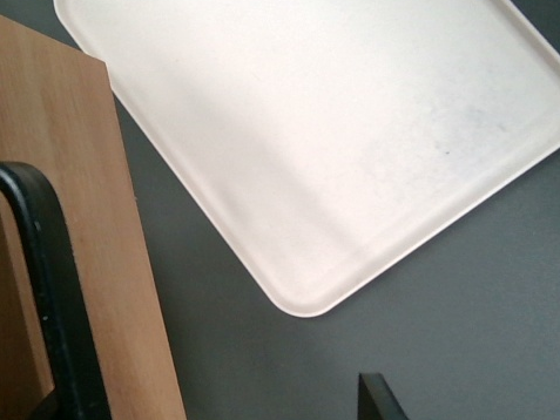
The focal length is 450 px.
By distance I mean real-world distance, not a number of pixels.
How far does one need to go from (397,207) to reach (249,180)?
0.12 meters

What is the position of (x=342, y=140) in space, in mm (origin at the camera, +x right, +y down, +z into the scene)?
(49, -55, 365)

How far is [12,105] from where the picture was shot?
16.7 centimetres

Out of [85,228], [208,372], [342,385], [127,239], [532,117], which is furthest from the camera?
[208,372]

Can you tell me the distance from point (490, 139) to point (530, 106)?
1.31 inches

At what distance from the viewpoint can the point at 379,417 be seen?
111 millimetres

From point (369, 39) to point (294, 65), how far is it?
0.198 ft

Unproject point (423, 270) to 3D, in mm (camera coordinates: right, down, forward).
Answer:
(111, 48, 360)

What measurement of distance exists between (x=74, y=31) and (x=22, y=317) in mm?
353

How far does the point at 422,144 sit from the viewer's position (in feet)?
1.16

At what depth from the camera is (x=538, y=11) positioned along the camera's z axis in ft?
1.08

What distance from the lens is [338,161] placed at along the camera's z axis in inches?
14.46

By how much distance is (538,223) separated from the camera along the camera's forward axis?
0.34 m

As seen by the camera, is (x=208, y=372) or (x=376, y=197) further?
(x=208, y=372)

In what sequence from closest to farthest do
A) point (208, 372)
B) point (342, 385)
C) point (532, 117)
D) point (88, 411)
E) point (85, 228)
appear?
point (88, 411) < point (85, 228) < point (532, 117) < point (342, 385) < point (208, 372)

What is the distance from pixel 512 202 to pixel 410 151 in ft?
0.27

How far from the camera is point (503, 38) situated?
0.33 meters

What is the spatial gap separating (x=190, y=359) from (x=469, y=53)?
345 millimetres

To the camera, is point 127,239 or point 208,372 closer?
point 127,239

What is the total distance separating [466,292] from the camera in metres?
0.35

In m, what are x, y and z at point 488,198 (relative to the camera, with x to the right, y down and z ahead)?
(0.154, -0.008, 0.345)

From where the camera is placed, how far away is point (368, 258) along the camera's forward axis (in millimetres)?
368
